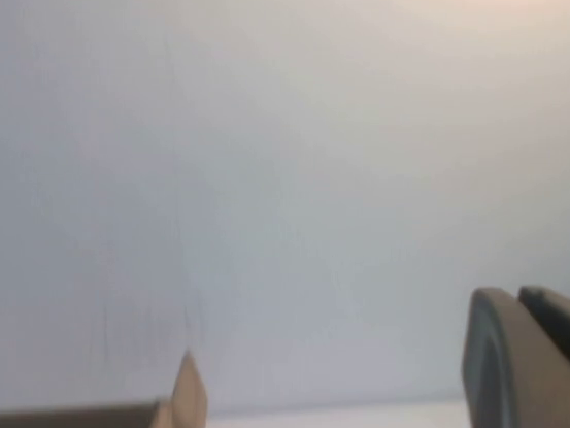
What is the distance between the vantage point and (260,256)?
0.766 metres

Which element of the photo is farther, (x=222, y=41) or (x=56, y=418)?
(x=222, y=41)

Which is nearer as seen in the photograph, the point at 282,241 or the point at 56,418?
the point at 56,418

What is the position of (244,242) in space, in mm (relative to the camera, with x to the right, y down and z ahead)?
(-50, 36, 763)

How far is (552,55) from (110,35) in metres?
0.517

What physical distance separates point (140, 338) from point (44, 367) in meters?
0.124

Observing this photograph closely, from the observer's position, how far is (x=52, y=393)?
30.43 inches

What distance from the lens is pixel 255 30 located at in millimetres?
720

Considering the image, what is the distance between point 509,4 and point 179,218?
460 millimetres

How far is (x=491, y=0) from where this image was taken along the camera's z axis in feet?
2.378

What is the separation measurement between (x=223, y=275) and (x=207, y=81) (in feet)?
0.774

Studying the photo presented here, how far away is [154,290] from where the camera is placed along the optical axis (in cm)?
76.6

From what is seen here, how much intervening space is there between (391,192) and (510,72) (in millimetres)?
196

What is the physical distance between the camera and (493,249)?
77.3cm

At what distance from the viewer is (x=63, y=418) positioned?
49.2cm

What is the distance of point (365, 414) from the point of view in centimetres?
75.3

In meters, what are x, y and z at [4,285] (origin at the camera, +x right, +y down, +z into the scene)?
(-0.344, 0.087, 0.760)

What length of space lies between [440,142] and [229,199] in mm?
264

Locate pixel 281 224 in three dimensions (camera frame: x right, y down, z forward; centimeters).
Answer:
(-0.4, 1.3, 76.1)

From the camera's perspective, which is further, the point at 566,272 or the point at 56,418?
the point at 566,272

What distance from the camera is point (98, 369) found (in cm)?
77.3
